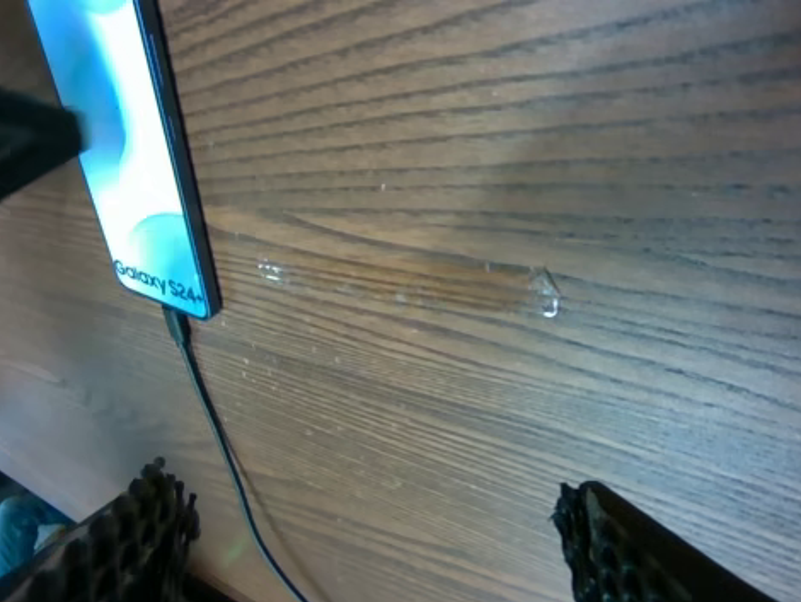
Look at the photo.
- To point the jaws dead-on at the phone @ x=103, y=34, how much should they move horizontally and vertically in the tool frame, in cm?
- 11.2 cm left and 7.8 cm up
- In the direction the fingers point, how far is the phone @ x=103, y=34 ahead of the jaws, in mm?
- 165 mm
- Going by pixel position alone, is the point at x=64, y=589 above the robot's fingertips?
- no
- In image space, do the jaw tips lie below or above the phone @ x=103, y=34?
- below
